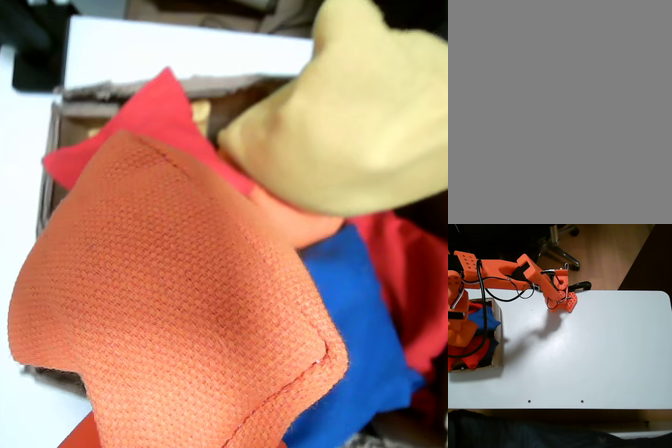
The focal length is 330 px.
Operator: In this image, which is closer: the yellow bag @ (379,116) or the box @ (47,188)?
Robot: The yellow bag.
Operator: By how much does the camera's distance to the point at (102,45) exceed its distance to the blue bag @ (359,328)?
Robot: ~8.0 cm.
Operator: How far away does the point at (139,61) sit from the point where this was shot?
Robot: ~22.8 cm.
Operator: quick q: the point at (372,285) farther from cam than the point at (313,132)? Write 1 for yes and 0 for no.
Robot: 1
